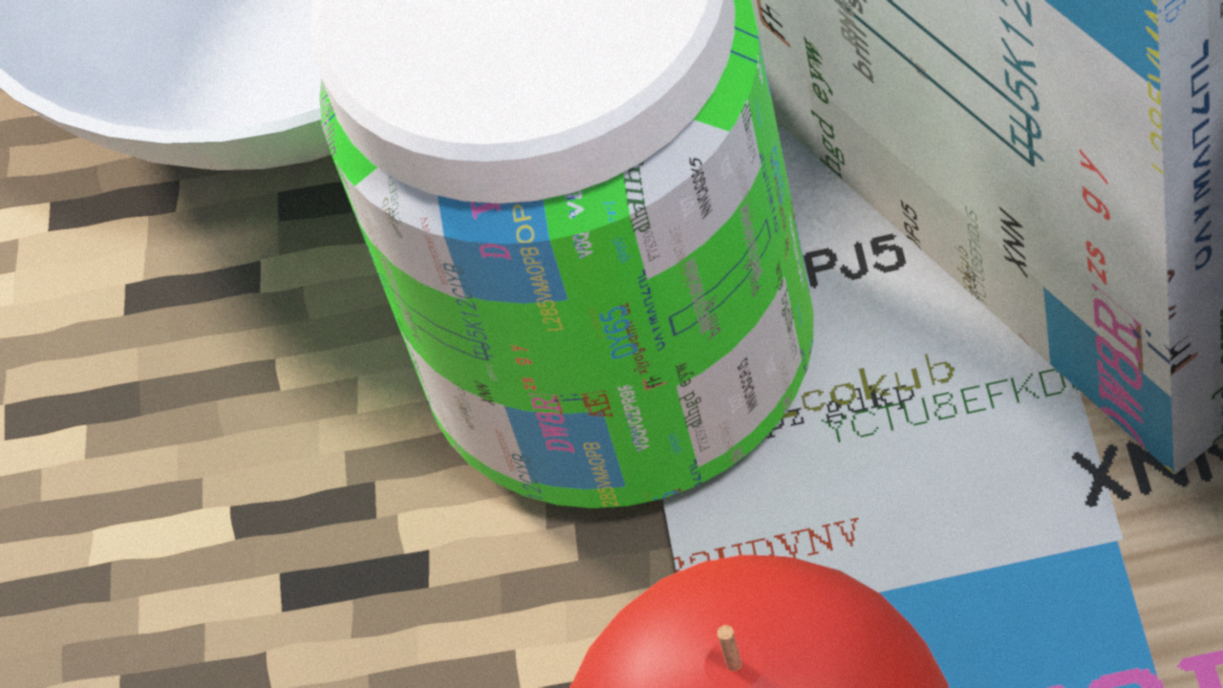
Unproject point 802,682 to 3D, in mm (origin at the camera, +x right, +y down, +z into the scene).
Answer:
(30, 53, 474)

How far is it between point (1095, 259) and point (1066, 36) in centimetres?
5.6

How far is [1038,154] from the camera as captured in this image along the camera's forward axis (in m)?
0.517

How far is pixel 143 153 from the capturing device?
1.958ft

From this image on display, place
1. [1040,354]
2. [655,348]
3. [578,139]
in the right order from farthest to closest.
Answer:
1. [1040,354]
2. [655,348]
3. [578,139]

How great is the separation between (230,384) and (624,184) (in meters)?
0.139

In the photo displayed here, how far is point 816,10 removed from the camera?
562mm

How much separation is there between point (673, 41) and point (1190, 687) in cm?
14.8

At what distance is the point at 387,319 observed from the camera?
1.996 ft

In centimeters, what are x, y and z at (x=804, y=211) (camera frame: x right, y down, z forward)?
(3.9, -2.6, 60.3)

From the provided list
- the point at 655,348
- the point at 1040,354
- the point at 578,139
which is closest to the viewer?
the point at 578,139

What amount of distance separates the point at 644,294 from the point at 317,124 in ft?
0.329

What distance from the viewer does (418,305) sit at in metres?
0.529

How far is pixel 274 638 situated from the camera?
1.867 feet

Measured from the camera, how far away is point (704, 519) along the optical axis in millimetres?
565

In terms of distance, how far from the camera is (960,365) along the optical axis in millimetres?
575

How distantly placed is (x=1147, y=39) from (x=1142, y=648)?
0.415 ft

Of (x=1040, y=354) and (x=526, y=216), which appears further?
(x=1040, y=354)

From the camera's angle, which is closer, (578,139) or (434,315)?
(578,139)

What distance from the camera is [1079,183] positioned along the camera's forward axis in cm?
51.0

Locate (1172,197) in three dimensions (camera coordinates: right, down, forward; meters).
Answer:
(0.091, -0.024, 0.488)

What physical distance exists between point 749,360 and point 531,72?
0.082 metres
